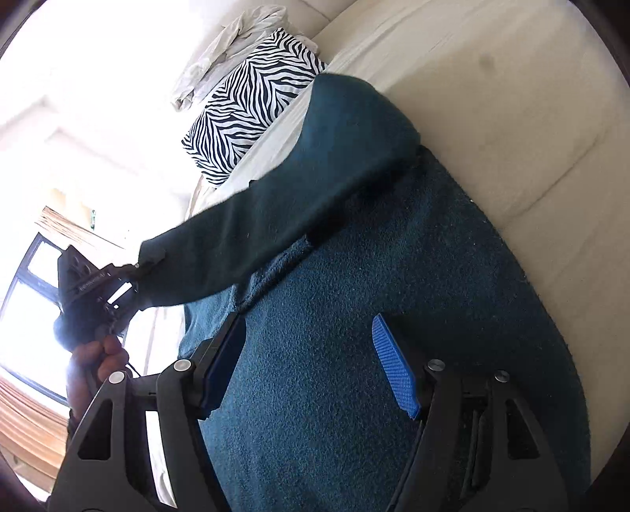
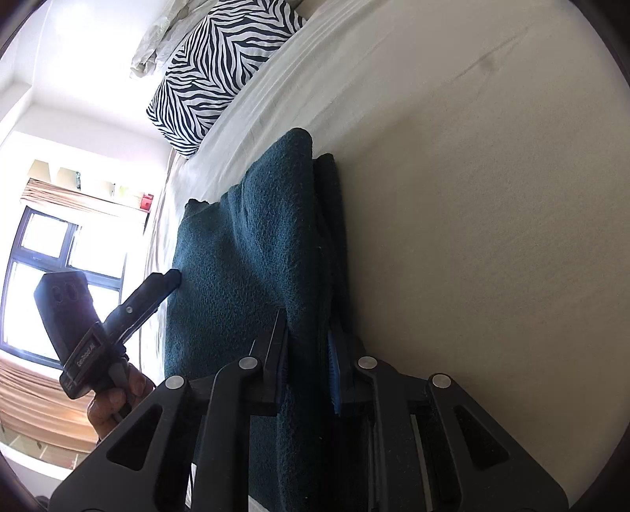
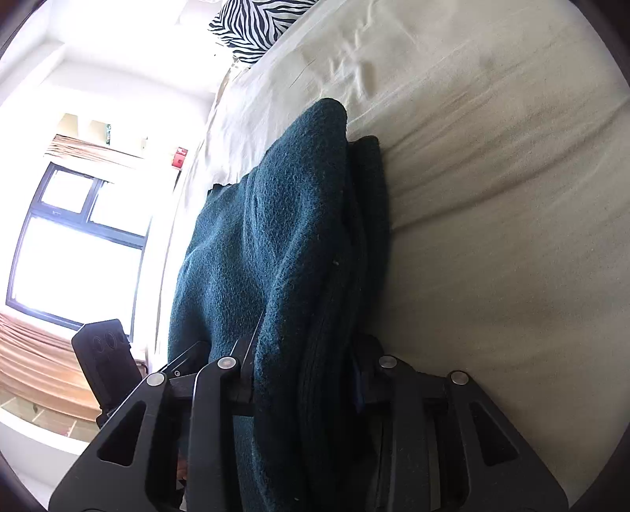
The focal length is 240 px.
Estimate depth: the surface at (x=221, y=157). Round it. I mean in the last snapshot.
17 inches

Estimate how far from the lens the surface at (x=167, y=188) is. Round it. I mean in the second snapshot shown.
35 inches

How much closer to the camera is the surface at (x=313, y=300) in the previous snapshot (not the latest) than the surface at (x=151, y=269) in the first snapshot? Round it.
6 inches

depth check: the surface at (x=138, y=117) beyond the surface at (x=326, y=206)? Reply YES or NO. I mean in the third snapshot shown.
YES

